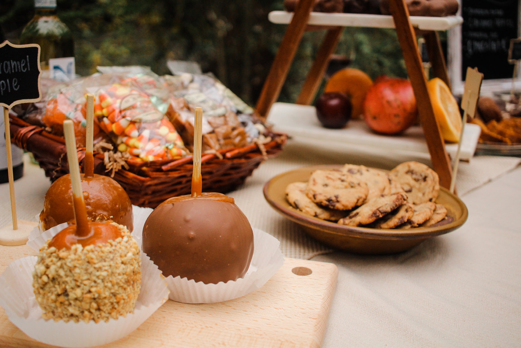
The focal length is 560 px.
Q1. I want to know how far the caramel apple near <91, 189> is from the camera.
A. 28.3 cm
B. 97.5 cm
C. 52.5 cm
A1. C.

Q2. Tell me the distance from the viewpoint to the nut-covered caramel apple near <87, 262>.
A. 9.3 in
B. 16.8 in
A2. B.

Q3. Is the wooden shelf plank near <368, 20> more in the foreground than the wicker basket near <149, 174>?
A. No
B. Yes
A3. A.

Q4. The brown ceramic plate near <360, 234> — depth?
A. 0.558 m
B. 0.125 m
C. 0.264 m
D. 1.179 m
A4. A.

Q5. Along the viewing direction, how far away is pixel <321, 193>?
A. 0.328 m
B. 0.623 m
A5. B.

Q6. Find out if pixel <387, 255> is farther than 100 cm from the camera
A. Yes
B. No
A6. B.

